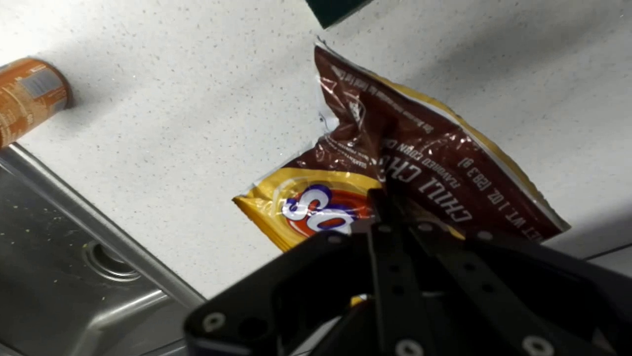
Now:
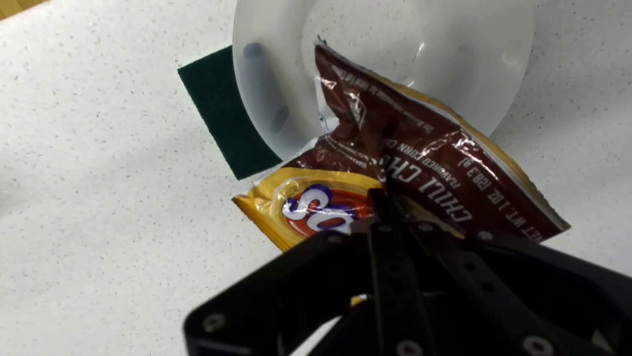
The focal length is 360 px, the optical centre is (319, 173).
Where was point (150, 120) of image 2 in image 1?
out of view
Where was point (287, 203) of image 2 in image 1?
moved
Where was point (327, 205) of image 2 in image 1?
moved
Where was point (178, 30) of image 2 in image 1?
out of view
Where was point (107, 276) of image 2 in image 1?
[213, 156]
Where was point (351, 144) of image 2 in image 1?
moved
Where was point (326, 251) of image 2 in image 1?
on the gripper
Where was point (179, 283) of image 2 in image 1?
[278, 158]
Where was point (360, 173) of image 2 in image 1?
moved
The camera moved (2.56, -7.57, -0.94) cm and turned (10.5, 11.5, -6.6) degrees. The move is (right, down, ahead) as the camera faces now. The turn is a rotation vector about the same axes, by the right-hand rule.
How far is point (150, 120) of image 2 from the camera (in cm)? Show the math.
Match in image 1: out of view, so can't triangulate
Depth ≈ 32.6 cm
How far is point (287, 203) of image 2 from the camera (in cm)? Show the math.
Match in image 1: it moved, so can't triangulate
Depth ≈ 17.0 cm
